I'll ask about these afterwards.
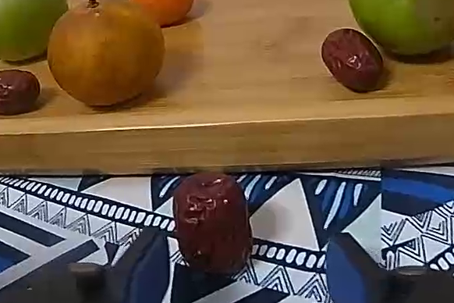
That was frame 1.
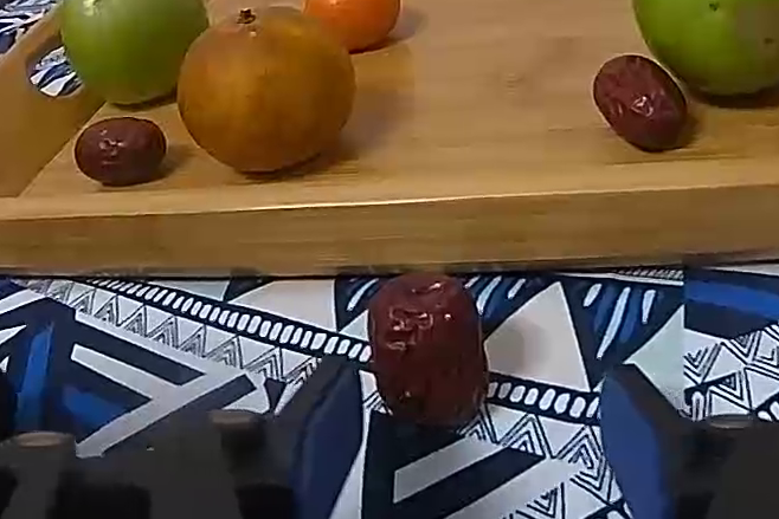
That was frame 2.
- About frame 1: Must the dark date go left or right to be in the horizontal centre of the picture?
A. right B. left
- B
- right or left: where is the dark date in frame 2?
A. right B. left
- A
